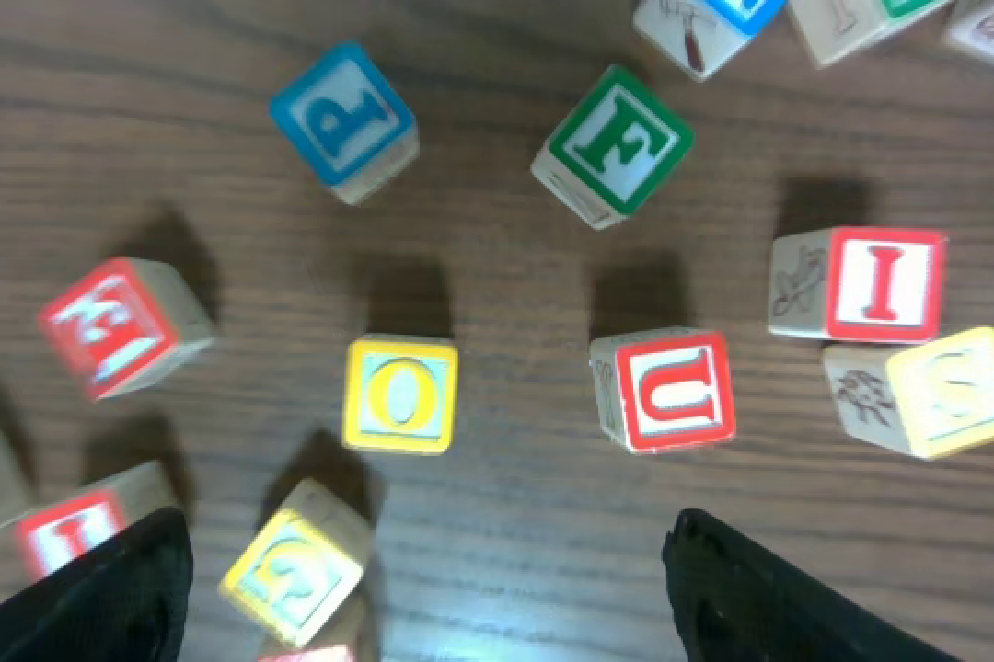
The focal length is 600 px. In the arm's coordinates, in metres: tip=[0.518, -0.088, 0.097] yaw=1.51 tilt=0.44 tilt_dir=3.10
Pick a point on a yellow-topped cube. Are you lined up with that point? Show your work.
Yellow-topped cube: pixel (402, 366)
Going straight down, the gripper lands at: (422, 451)
Error right in the picture: about -0.005 m
Error up in the picture: about 0.024 m
Picture right, in the arm's axes = (cos(yaw), sin(yaw)) = (cos(1.51), sin(1.51)) = (0.061, 0.998)
Picture up, in the arm's axes = (-sin(yaw), cos(yaw)) = (-0.998, 0.061)
Move = error right * picture right + error up * picture up = -0.005 * (0.061, 0.998) + 0.024 * (-0.998, 0.061) = (-0.024, -0.004) m
New position = tip + move = (0.518, -0.088) + (-0.024, -0.004) = (0.494, -0.092) m
Length of the move = sqrt((-0.024)^2 + (-0.004)^2) = 0.024 m
Lined up (within 0.02 m)? 0.024 >= 0.02, so no
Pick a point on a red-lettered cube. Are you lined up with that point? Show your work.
Red-lettered cube: pixel (127, 324)
Going straight down, the gripper lands at: (422, 451)
Error right in the picture: about -0.082 m
Error up in the picture: about 0.034 m
Picture right, in the arm's axes = (cos(yaw), sin(yaw)) = (cos(1.51), sin(1.51)) = (0.061, 0.998)
Picture up, in the arm's axes = (-sin(yaw), cos(yaw)) = (-0.998, 0.061)
Move = error right * picture right + error up * picture up = -0.082 * (0.061, 0.998) + 0.034 * (-0.998, 0.061) = (-0.039, -0.080) m
New position = tip + move = (0.518, -0.088) + (-0.039, -0.080) = (0.479, -0.168) m
Length of the move = sqrt((-0.039)^2 + (-0.080)^2) = 0.089 m
Lined up (within 0.02 m)? 0.089 >= 0.02, so no
